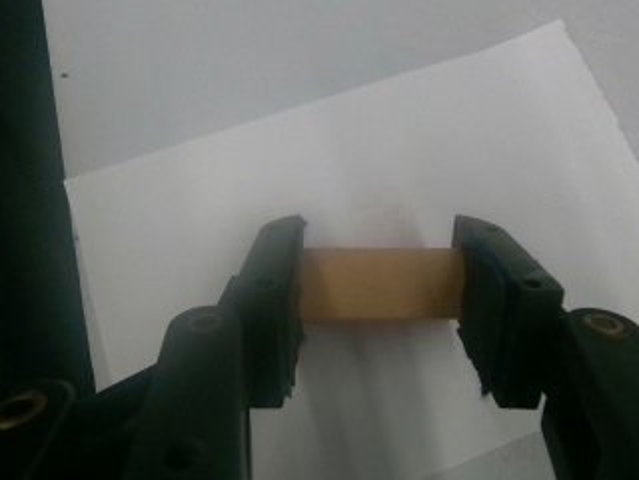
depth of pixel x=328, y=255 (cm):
8.9
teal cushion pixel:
No teal cushion visible
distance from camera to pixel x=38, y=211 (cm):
12.3
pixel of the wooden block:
x=380, y=283
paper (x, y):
x=540, y=151
